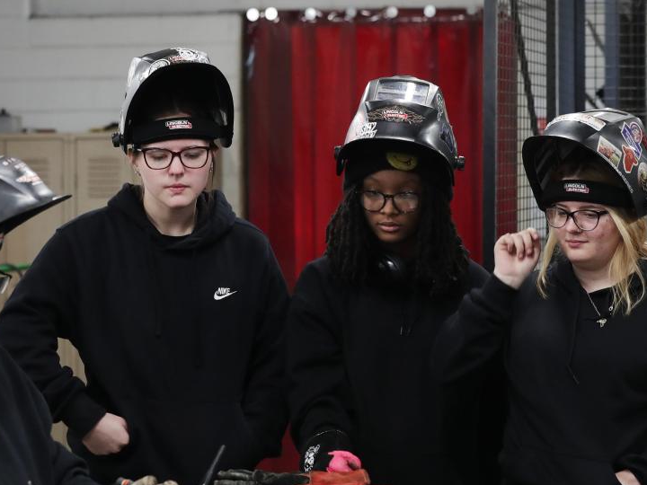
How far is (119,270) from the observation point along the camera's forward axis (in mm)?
3168

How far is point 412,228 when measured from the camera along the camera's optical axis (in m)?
3.11

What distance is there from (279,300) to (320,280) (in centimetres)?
16

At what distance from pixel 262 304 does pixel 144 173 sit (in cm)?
42

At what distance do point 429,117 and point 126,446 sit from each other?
1.03 meters

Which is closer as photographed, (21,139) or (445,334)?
(445,334)

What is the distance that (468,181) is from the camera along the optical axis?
7327 millimetres

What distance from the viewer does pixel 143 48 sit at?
317 inches

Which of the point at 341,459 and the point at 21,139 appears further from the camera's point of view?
the point at 21,139

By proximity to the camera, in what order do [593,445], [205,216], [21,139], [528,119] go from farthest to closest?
[21,139] → [528,119] → [205,216] → [593,445]

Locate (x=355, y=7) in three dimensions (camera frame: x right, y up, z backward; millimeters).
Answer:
(184, 1346, -7805)

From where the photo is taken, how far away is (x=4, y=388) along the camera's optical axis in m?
2.41

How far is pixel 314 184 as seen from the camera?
7.68 metres

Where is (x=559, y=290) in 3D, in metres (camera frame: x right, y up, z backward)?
(0.51, -0.10, -2.91)

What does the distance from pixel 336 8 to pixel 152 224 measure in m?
4.81

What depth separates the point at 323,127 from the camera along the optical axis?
25.1 ft

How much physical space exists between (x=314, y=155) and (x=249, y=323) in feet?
14.8

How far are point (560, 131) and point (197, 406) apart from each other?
102cm

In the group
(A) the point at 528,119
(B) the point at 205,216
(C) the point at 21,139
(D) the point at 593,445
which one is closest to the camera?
(D) the point at 593,445

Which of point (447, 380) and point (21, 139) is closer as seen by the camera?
point (447, 380)

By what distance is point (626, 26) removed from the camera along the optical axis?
5020 mm

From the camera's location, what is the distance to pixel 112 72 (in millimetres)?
8093

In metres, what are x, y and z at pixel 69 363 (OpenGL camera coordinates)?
(-1.23, -0.59, -6.60)
